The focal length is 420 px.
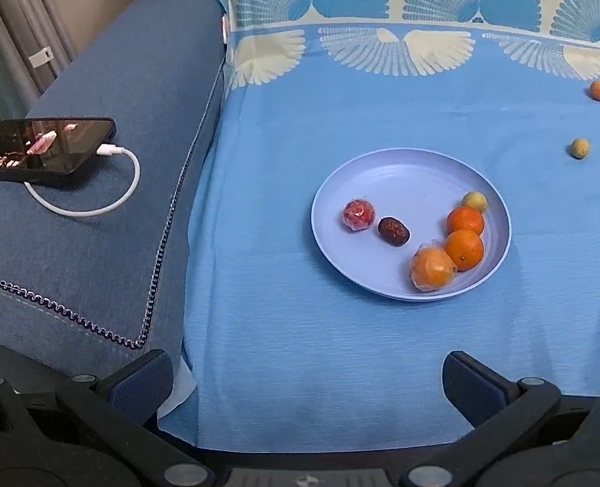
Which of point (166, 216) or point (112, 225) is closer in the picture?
point (112, 225)

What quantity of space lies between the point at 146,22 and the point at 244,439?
0.556m

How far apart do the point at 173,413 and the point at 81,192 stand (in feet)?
0.630

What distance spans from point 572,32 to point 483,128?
1.354ft

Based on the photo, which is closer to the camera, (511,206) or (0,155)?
(0,155)

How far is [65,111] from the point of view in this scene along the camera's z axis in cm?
36.0

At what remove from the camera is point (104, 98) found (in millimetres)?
378

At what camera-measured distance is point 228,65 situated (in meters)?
0.652

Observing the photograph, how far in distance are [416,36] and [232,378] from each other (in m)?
0.632

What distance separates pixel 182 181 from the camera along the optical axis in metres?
0.443

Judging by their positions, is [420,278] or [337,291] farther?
[337,291]

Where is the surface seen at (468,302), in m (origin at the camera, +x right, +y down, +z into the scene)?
(0.151, 0.053, 0.351)

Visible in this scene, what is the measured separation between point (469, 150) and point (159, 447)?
50.1 centimetres

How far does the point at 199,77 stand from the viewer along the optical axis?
0.523 meters

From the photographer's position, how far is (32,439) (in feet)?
0.197

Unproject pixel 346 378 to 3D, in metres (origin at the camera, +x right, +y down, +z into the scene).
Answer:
(0.038, 0.111, 0.326)

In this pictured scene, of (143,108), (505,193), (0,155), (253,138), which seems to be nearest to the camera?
(0,155)

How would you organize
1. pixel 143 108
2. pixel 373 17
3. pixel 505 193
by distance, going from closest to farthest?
pixel 143 108, pixel 505 193, pixel 373 17

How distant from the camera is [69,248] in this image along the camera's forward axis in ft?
0.894

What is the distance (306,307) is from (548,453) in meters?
0.316

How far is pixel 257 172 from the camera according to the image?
0.493 metres

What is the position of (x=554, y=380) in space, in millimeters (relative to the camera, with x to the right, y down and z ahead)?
(215, 114, 289)

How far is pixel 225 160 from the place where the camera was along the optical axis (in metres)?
0.509
